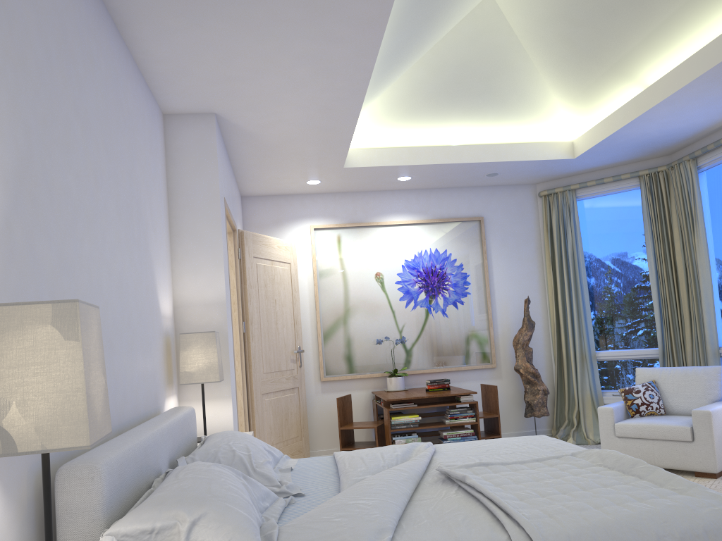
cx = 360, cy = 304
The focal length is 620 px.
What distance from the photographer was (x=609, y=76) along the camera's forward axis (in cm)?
452

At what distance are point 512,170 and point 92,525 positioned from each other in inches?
190

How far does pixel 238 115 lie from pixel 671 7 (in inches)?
104

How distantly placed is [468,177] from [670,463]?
2911mm

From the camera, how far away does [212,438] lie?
9.01 feet

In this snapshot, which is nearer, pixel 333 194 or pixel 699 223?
pixel 699 223

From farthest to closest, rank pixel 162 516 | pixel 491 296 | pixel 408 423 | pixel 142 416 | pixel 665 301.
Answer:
pixel 491 296 > pixel 665 301 > pixel 408 423 > pixel 142 416 > pixel 162 516

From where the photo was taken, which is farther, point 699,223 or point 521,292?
point 521,292

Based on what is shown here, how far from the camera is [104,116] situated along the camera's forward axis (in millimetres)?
2415

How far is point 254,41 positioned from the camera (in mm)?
2911

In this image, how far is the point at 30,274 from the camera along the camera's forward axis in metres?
1.61

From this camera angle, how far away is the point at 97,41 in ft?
7.82

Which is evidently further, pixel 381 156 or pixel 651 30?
pixel 381 156

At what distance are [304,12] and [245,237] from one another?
247 centimetres

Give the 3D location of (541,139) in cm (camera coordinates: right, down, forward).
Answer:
(157, -144, 546)

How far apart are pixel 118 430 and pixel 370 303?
373 cm

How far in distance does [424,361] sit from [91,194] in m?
4.14

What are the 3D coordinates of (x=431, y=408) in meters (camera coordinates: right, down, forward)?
(0.67, 0.99, 5.90)

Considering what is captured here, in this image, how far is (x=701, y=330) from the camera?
202 inches

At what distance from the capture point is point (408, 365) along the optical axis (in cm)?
589

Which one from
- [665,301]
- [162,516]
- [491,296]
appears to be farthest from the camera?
[491,296]

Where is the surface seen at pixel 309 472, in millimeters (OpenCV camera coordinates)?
(-232, 755, 2799)

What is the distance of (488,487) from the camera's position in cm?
204
